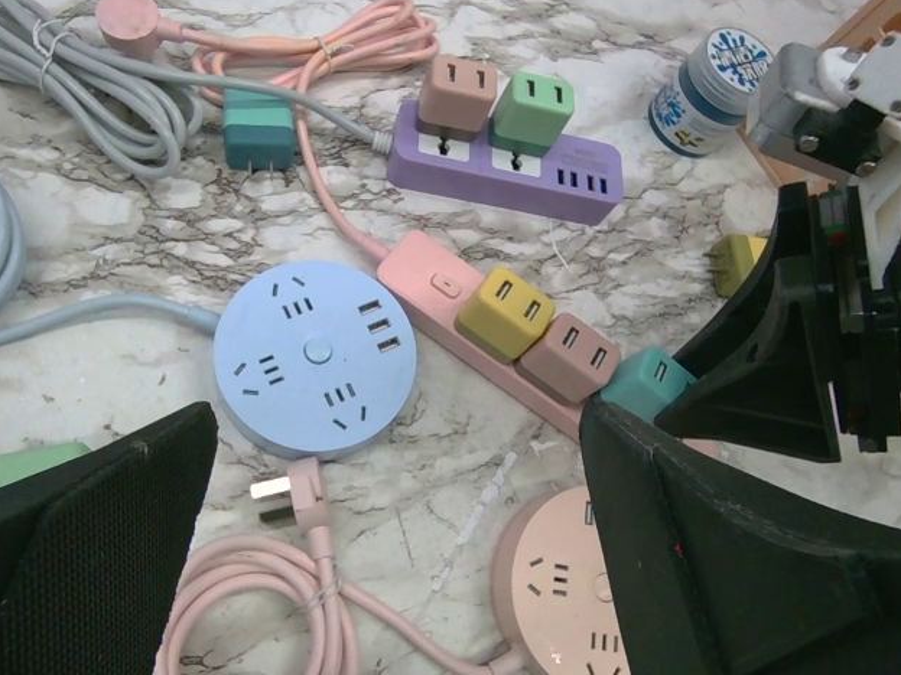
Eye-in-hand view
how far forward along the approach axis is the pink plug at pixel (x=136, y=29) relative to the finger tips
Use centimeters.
Roughly 29.4 cm.
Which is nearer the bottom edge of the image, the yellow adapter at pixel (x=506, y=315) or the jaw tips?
The jaw tips.
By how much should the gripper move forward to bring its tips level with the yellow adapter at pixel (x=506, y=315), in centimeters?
Roughly 13.1 cm.
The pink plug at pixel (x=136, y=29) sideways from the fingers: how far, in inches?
Left: 6.4 in.
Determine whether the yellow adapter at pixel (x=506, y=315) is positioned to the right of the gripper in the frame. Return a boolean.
True
